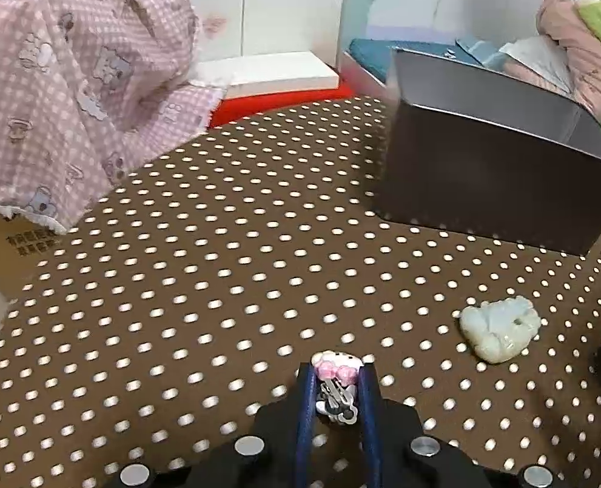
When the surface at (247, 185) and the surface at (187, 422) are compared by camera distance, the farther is the surface at (247, 185).
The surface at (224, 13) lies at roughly 114 centimetres from the camera.
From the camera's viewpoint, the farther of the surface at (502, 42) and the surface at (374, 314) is the surface at (502, 42).
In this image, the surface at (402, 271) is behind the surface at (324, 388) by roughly 5 centimetres.
